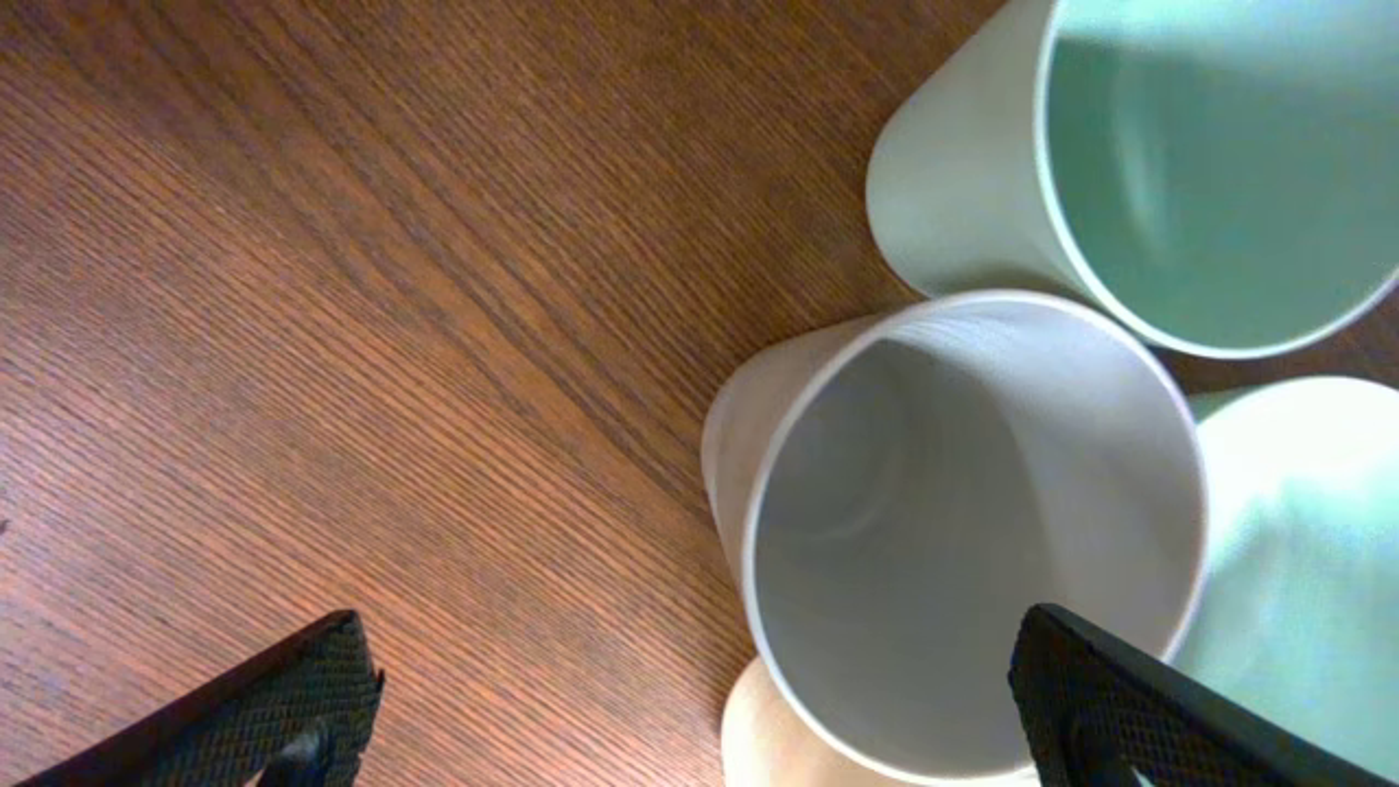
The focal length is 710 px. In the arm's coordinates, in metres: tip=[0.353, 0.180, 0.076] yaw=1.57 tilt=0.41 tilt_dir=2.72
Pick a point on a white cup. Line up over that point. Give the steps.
White cup: at (954, 482)
Spot straight below the gripper: (637, 498)
Error right in the image ≈ 0.074 m
Error up in the image ≈ 0.007 m
Image right, in the arm's axes = (cos(yaw), sin(yaw)) = (cos(1.57), sin(1.57)) = (0.001, 1.000)
Image up, in the arm's axes = (-sin(yaw), cos(yaw)) = (-1.000, 0.001)
Move = error right × image right + error up × image up = 0.074 × (0.001, 1.000) + 0.007 × (-1.000, 0.001) = (-0.007, 0.074) m
Target = tip + move = (0.353, 0.180) + (-0.007, 0.074) = (0.346, 0.254) m
Distance to move = √((-0.007)² + 0.074²) = 0.074 m
Lined up before the move (within 0.02 m)? 0.074 ≥ 0.02, so no
